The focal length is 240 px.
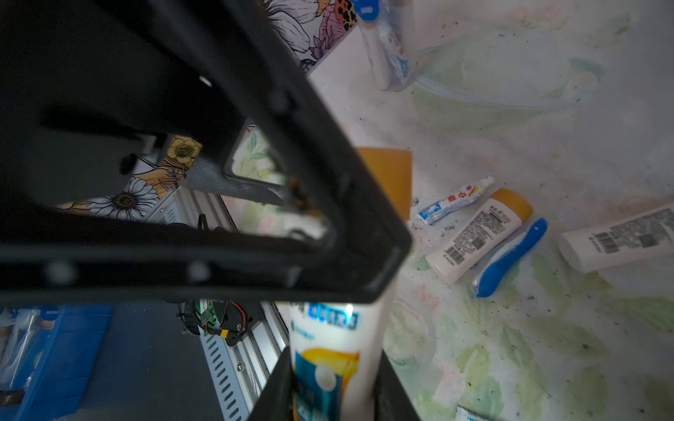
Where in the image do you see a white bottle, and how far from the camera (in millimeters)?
[336,349], 67 millimeters

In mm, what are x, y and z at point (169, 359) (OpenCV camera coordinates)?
(-268, 215, 391)

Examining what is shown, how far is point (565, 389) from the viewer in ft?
0.700

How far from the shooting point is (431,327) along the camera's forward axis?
0.876 ft

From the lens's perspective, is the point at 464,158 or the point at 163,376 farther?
the point at 163,376

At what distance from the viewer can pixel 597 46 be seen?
0.963 ft

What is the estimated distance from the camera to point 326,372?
0.222ft

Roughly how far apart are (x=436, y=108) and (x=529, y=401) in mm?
339

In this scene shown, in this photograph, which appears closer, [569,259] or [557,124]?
[569,259]

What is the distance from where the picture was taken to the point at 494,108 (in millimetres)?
317

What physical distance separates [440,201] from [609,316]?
17.9 centimetres

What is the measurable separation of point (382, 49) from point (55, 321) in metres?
0.715

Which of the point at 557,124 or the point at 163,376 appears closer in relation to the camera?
the point at 557,124

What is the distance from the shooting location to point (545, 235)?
0.829 feet

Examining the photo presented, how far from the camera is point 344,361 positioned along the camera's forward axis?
2.64 inches

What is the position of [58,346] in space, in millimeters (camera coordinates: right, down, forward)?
(-470, 202, 405)

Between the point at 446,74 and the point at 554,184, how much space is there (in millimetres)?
209

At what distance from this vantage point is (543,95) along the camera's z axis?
0.980 ft
